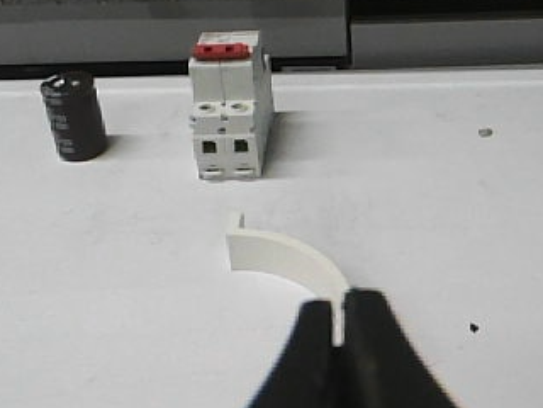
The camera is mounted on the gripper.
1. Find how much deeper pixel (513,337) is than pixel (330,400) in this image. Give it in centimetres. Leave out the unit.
26.7
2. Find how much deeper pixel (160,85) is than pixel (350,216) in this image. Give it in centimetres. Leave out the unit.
14.3
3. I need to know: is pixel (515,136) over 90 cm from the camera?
no
